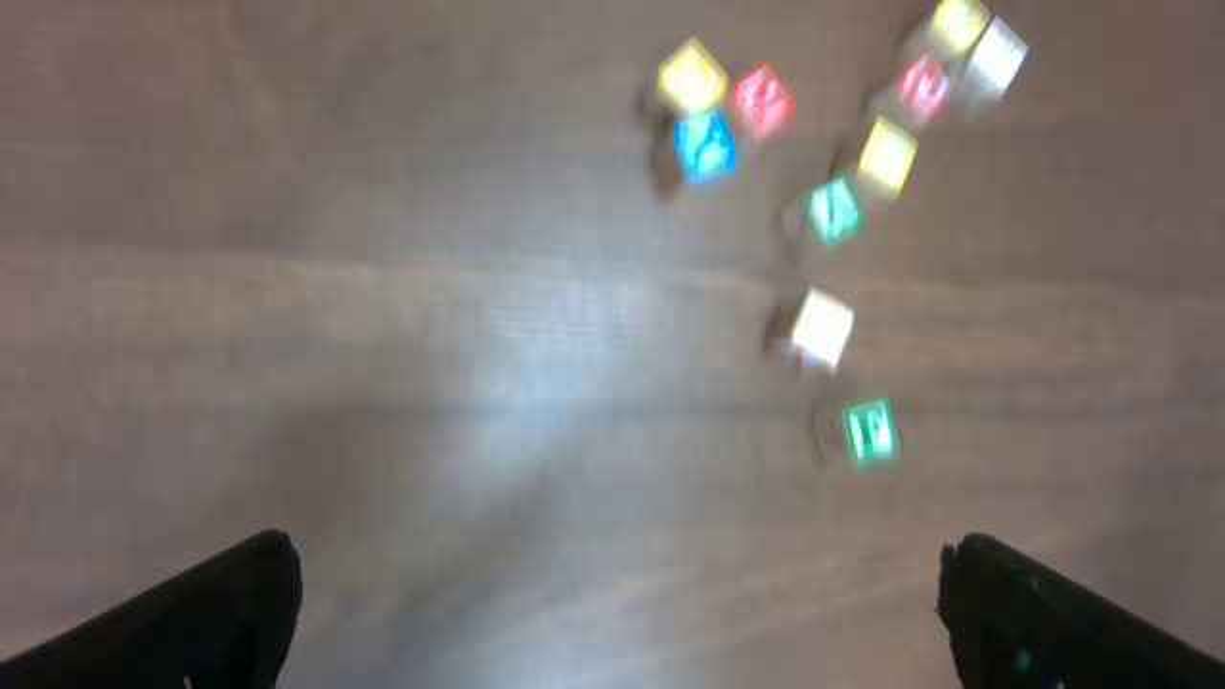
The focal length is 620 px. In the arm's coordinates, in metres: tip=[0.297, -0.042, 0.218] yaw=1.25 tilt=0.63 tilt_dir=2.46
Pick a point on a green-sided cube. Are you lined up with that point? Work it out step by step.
Green-sided cube: at (873, 441)
Going straight down, the gripper lands at: (498, 468)
Gap right in the image ≈ 0.196 m
Gap up in the image ≈ 0.016 m
Image right, in the arm's axes = (cos(yaw), sin(yaw)) = (cos(1.25), sin(1.25)) = (0.315, 0.949)
Image up, in the arm's axes = (-sin(yaw), cos(yaw)) = (-0.949, 0.315)
Move = gap right × image right + gap up × image up = 0.196 × (0.315, 0.949) + 0.016 × (-0.949, 0.315) = (0.047, 0.191) m
Goal = tip + move = (0.297, -0.042) + (0.047, 0.191) = (0.344, 0.149) m
Distance to move = √(0.047² + 0.191²) = 0.197 m
Lined up (within 0.02 m)? 0.197 ≥ 0.02, so no
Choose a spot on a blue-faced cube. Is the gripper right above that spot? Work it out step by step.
Blue-faced cube: at (709, 155)
Going straight down, the gripper lands at: (498, 468)
Gap right in the image ≈ 0.099 m
Gap up in the image ≈ 0.162 m
Image right, in the arm's axes = (cos(yaw), sin(yaw)) = (cos(1.25), sin(1.25)) = (0.315, 0.949)
Image up, in the arm's axes = (-sin(yaw), cos(yaw)) = (-0.949, 0.315)
Move = gap right × image right + gap up × image up = 0.099 × (0.315, 0.949) + 0.162 × (-0.949, 0.315) = (-0.123, 0.145) m
Goal = tip + move = (0.297, -0.042) + (-0.123, 0.145) = (0.174, 0.103) m
Distance to move = √((-0.123)² + 0.145²) = 0.190 m
Lined up (within 0.02 m)? 0.190 ≥ 0.02, so no
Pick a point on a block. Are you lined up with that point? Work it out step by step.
Block: at (691, 73)
Going straight down, the gripper lands at: (498, 468)
Gap right in the image ≈ 0.090 m
Gap up in the image ≈ 0.206 m
Image right, in the arm's axes = (cos(yaw), sin(yaw)) = (cos(1.25), sin(1.25)) = (0.315, 0.949)
Image up, in the arm's axes = (-sin(yaw), cos(yaw)) = (-0.949, 0.315)
Move = gap right × image right + gap up × image up = 0.090 × (0.315, 0.949) + 0.206 × (-0.949, 0.315) = (-0.167, 0.150) m
Goal = tip + move = (0.297, -0.042) + (-0.167, 0.150) = (0.130, 0.108) m
Distance to move = √((-0.167)² + 0.150²) = 0.224 m
Lined up (within 0.02 m)? 0.224 ≥ 0.02, so no
